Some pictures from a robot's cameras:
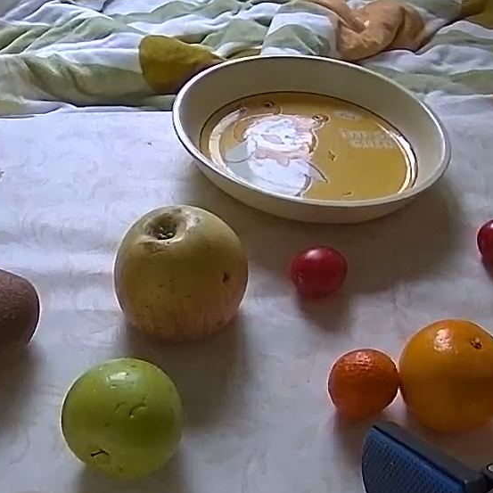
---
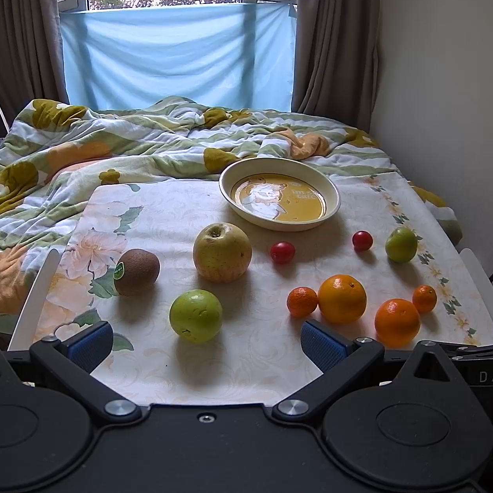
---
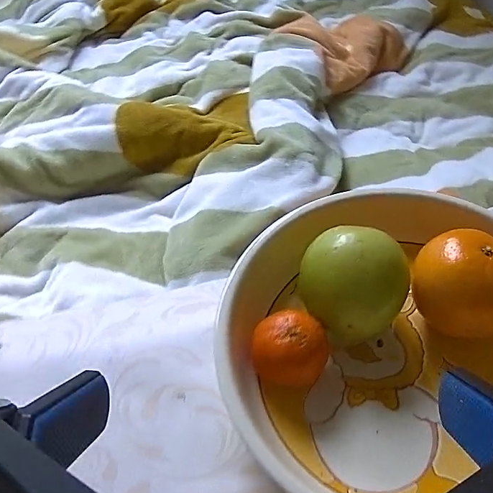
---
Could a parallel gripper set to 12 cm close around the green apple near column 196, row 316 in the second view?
yep
